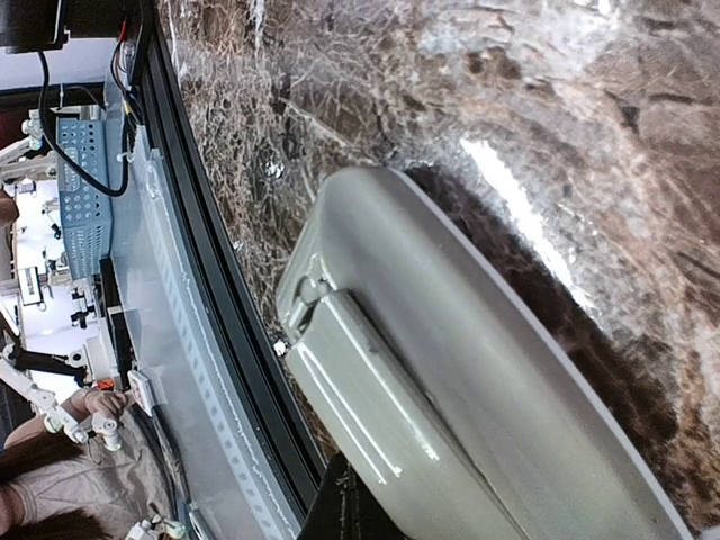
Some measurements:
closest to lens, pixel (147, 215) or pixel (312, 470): Pixel (312, 470).
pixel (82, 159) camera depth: 19.3in.
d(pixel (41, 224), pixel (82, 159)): 123.0in.
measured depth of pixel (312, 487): 5.5in.
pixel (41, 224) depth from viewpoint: 102.8in.
